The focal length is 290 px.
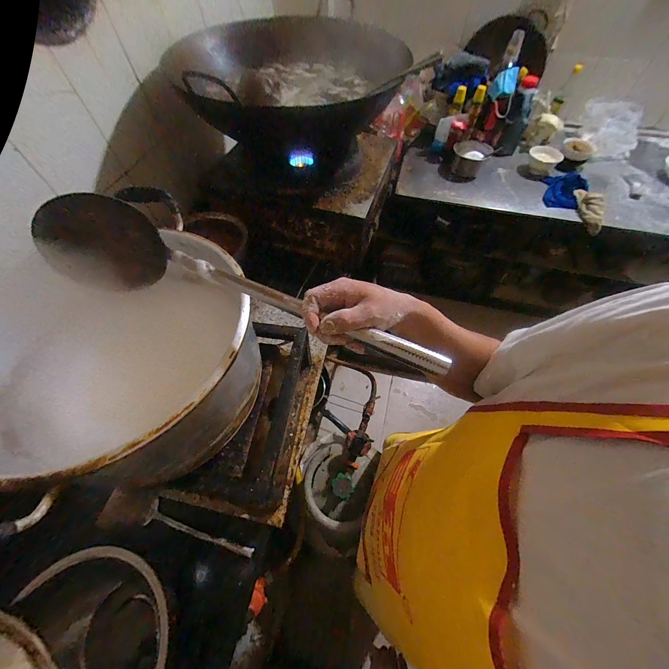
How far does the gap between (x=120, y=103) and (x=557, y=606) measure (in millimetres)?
1181

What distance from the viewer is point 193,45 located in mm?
840

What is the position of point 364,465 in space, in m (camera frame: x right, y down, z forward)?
(0.085, 0.375, 0.819)

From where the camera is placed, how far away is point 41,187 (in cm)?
62.7

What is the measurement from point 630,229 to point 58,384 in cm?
174.4

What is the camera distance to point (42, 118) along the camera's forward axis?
617mm

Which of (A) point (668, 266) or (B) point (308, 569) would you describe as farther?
(A) point (668, 266)

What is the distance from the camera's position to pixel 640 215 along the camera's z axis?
106.5 centimetres

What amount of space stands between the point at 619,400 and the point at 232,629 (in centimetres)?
81.2

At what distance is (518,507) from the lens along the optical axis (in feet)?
0.738

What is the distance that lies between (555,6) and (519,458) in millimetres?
1694

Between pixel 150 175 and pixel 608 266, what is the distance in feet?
6.118

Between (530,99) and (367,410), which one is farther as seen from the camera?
(530,99)

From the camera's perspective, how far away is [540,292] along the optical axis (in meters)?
1.653

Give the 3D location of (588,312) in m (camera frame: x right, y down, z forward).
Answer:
(0.214, -0.018, 0.242)

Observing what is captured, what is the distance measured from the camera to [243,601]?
636 mm

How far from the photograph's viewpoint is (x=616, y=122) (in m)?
1.255

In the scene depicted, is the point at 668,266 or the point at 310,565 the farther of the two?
the point at 668,266

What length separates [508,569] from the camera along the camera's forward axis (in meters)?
0.208

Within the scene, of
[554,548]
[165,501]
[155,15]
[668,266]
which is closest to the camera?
[554,548]

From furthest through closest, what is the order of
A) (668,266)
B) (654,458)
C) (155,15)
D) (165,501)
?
(668,266), (155,15), (165,501), (654,458)

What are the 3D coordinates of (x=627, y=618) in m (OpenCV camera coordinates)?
(0.152, 0.147, 0.149)

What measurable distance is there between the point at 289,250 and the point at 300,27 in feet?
2.492
